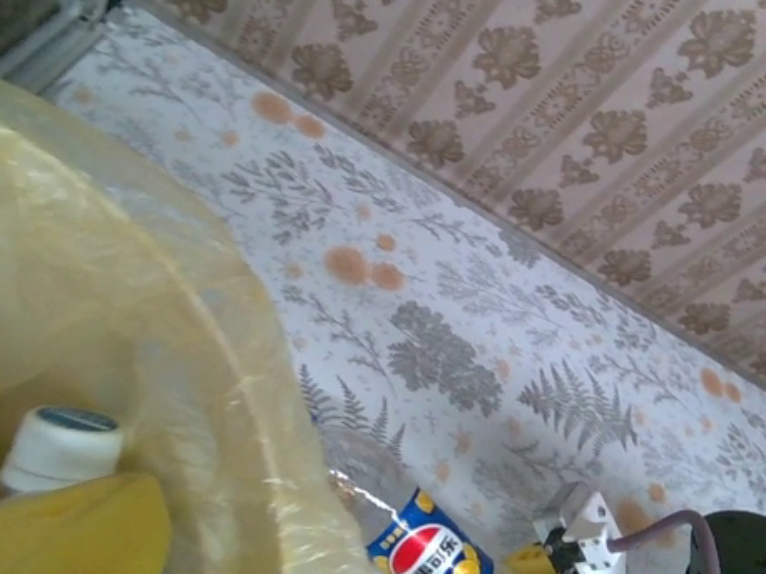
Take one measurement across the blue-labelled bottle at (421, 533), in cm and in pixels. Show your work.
True size ≈ 5.6 cm
Edge pixels: (383, 573), (444, 510)
Apparent size = sqrt((444 - 383)^2 + (573 - 510)^2) = 88 px
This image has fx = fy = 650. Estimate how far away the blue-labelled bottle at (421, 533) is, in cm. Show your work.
Distance = focal length * true size / apparent size = 650 * 5.6 / 88 = 41.4 cm
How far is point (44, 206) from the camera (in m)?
0.170
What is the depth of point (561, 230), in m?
0.785
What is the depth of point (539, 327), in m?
0.696
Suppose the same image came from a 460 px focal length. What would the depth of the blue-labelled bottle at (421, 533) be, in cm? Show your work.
Distance = focal length * true size / apparent size = 460 * 5.6 / 88 = 29.3 cm
